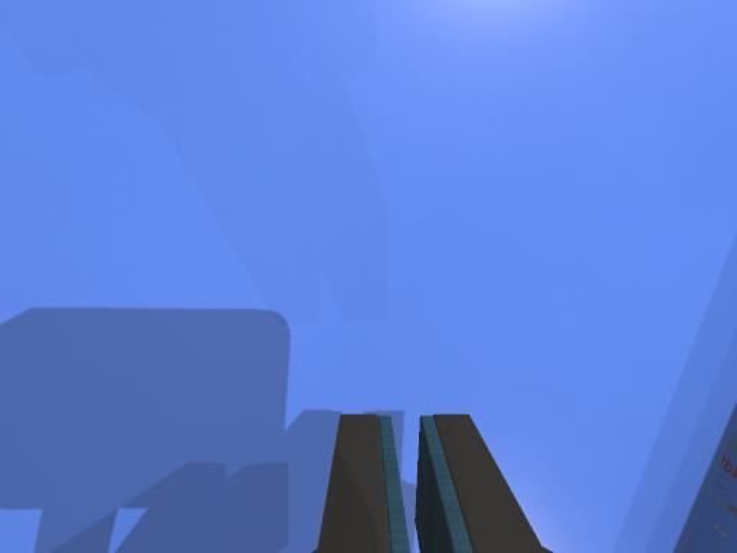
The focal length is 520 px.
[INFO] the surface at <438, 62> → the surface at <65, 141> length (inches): 2.9
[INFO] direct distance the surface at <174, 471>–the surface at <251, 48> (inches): 3.7
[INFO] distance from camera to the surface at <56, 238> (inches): 4.1
